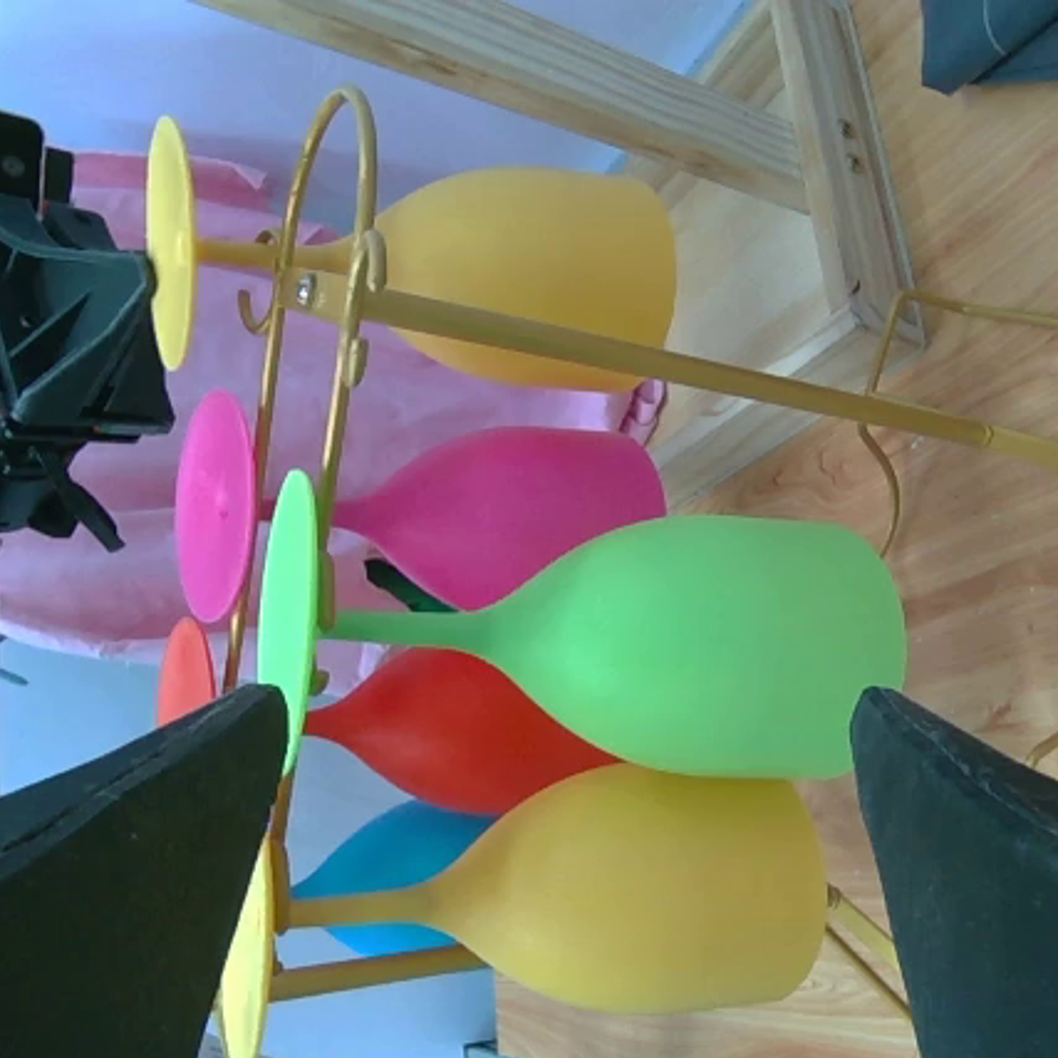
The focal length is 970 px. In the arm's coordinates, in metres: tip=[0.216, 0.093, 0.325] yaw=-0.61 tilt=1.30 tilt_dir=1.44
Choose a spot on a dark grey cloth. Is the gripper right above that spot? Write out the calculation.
Dark grey cloth: pixel (974, 38)
Spot straight below the gripper: right of the picture
Error right in the picture: about -0.121 m
Error up in the picture: about 0.318 m
Picture right, in the arm's axes = (cos(yaw), sin(yaw)) = (cos(-0.61), sin(-0.61)) = (0.820, -0.573)
Picture up, in the arm's axes = (-sin(yaw), cos(yaw)) = (0.573, 0.820)
Move = error right * picture right + error up * picture up = -0.121 * (0.820, -0.573) + 0.318 * (0.573, 0.820) = (0.083, 0.330) m
Target = tip + move = (0.216, 0.093) + (0.083, 0.330) = (0.299, 0.423) m
Distance to move = sqrt(0.083^2 + 0.330^2) = 0.340 m
Lined up (within 0.02 m)? 0.340 >= 0.02, so no
